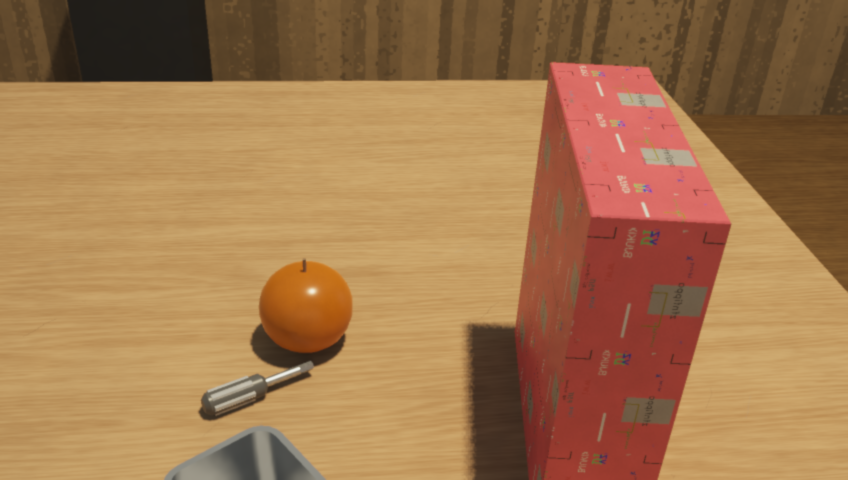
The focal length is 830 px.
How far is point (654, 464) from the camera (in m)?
0.434
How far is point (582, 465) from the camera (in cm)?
43.6
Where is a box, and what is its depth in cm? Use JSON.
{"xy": [611, 276], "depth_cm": 36.9}
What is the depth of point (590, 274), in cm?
36.9
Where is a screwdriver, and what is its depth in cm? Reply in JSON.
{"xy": [245, 390], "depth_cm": 53.5}
